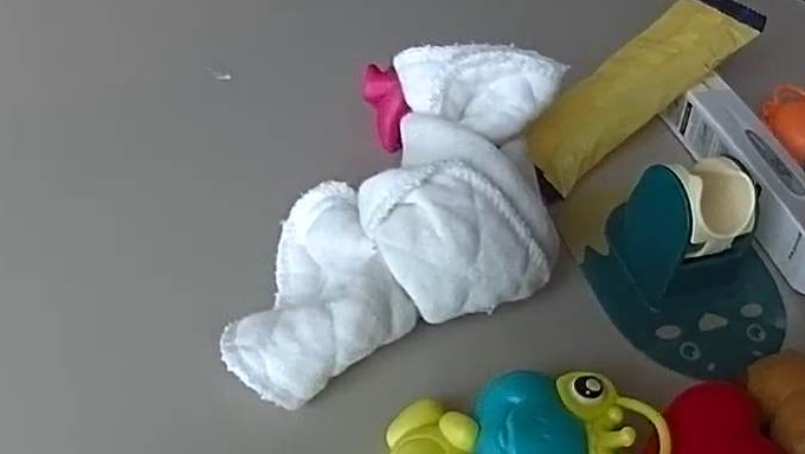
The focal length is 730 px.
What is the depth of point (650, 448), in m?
0.200
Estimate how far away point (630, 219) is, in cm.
26.6
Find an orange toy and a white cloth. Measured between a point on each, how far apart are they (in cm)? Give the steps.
Orange toy: at (798, 115), depth: about 29.4 cm
White cloth: at (449, 232), depth: about 22.0 cm
Gap across the image: about 18.4 cm
Depth gap = 29.4 - 22.0 = 7.4 cm
Straight-line distance = sqrt(gap across the image^2 + depth gap^2) = sqrt(18.4^2 + 7.4^2) = 19.8 cm
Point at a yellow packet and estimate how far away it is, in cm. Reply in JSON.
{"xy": [680, 50], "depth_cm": 29.8}
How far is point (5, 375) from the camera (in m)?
0.239
